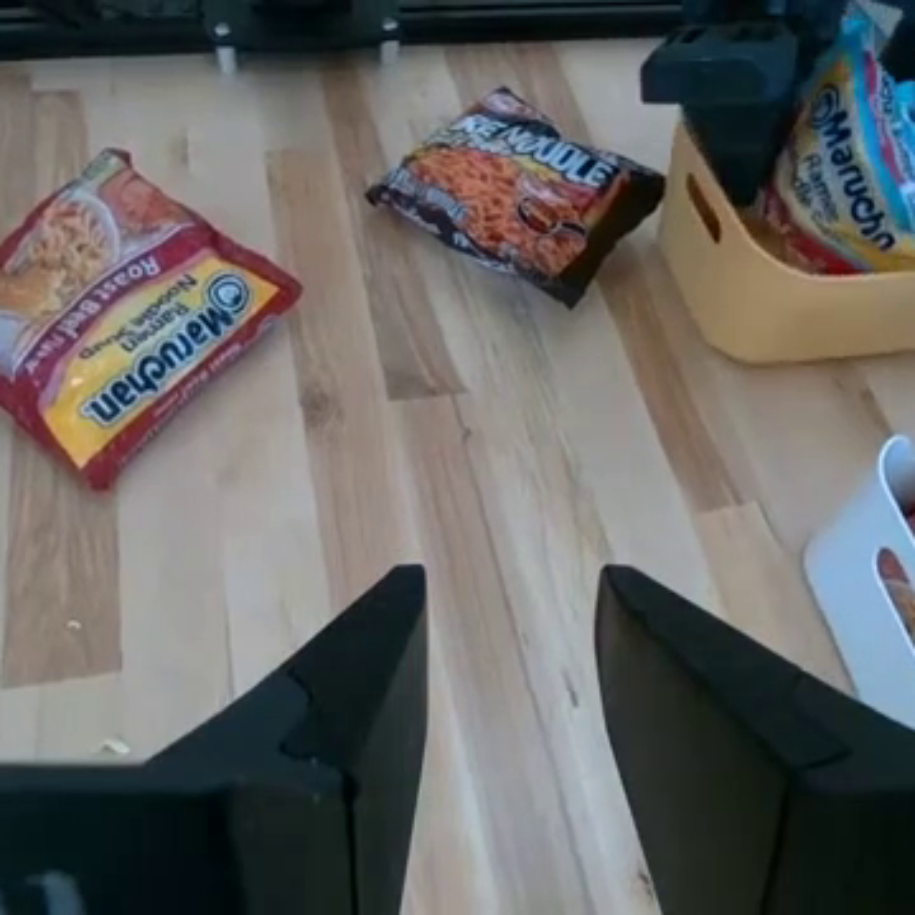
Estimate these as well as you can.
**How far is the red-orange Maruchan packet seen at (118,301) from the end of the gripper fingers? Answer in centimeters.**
Around 33.0 cm to the red-orange Maruchan packet seen at (118,301).

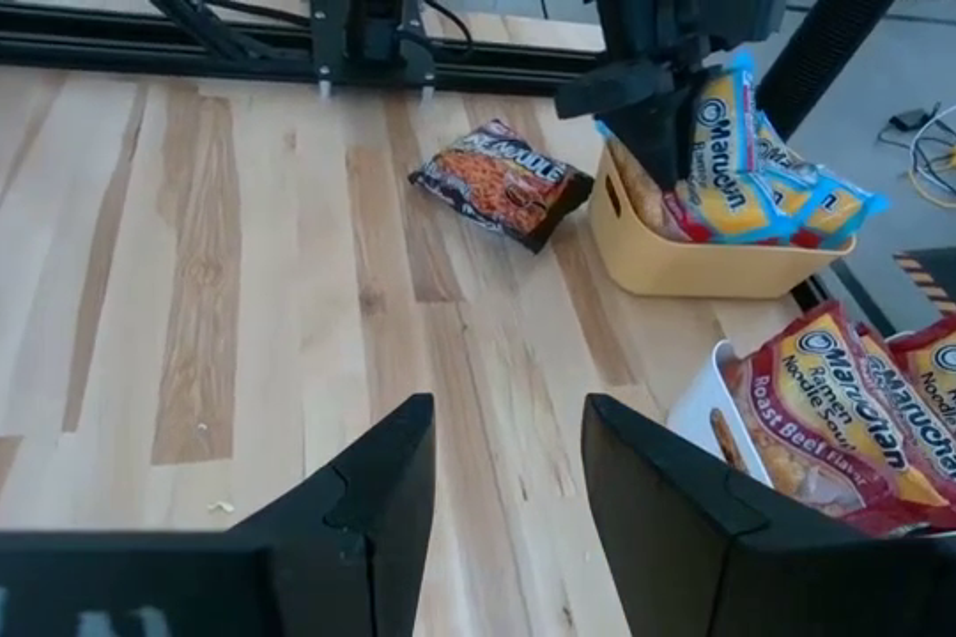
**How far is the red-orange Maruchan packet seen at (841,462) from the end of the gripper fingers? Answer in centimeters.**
Around 30.9 cm to the red-orange Maruchan packet seen at (841,462).

